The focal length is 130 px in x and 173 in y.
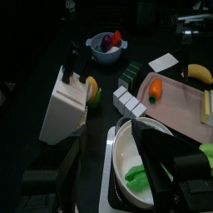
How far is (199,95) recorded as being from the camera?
46.5 cm

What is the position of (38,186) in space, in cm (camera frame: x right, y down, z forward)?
(-3.6, 3.1, 6.8)

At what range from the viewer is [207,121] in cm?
40.6

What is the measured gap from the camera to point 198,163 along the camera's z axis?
7.2 cm

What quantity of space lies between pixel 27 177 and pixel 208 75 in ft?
1.993

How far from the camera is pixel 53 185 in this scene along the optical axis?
6.8 cm

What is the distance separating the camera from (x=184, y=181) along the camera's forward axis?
0.233ft

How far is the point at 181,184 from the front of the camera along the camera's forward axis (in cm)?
7.1

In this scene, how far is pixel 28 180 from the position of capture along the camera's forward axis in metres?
0.068

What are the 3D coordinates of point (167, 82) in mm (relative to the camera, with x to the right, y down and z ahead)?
(237, -72, 508)

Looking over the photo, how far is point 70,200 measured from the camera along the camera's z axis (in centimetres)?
9.8

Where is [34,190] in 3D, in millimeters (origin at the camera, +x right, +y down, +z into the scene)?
(-38, 33, 68)

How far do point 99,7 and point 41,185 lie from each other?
3.142 ft

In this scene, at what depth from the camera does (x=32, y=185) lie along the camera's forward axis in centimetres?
6.8
